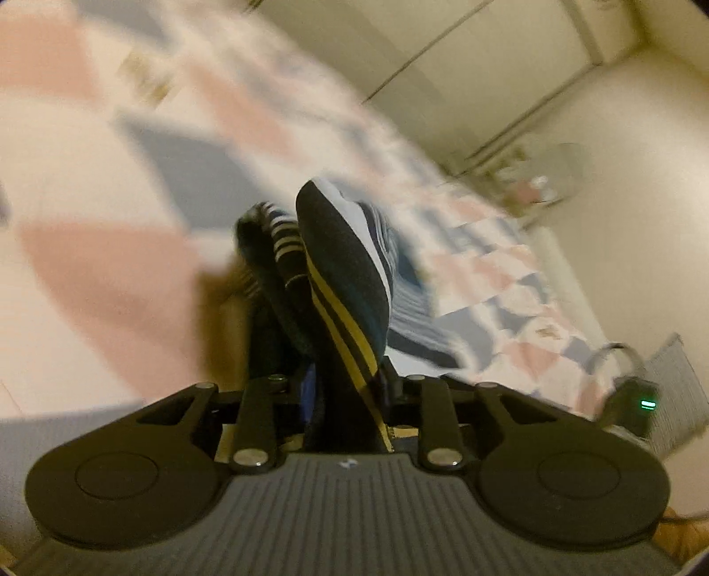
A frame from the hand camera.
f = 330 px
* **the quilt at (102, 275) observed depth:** 16 centimetres
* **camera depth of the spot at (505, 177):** 182 centimetres
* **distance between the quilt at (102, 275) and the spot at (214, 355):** 9 centimetres
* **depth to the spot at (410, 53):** 153 centimetres
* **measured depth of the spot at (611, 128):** 134 centimetres
